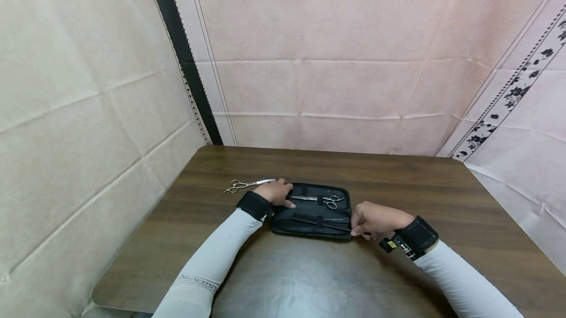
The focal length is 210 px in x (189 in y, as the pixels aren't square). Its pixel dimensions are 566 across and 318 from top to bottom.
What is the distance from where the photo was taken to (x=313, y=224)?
21.33 inches

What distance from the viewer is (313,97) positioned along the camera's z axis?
0.67m

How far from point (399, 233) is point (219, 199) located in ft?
1.59

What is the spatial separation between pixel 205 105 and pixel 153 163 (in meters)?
0.27

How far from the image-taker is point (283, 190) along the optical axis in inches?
21.62

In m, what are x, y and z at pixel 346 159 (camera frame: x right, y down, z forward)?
(0.235, 0.000, 0.795)

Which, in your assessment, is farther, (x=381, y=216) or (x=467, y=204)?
(x=467, y=204)

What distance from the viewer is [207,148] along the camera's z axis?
0.86m

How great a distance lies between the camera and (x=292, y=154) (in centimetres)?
82.5

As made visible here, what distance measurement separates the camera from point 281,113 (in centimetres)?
72.6

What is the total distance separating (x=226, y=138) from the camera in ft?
2.72

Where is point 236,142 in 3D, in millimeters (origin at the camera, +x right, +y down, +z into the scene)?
(-194, -74, 841)

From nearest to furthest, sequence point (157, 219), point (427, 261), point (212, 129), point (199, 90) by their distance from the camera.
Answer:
point (427, 261) → point (157, 219) → point (199, 90) → point (212, 129)

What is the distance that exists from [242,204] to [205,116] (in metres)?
0.45

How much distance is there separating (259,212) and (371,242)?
0.29 m

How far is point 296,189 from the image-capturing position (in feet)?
2.16

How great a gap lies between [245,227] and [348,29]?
0.59 metres

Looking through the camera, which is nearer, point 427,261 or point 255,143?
point 427,261

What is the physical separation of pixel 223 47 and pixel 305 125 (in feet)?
1.18

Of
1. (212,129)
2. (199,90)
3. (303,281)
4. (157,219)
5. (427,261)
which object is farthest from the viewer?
(212,129)

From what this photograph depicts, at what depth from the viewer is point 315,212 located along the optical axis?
575 millimetres

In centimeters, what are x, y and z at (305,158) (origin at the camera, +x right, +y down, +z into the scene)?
(7.9, -0.4, 79.3)

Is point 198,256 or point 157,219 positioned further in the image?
point 157,219
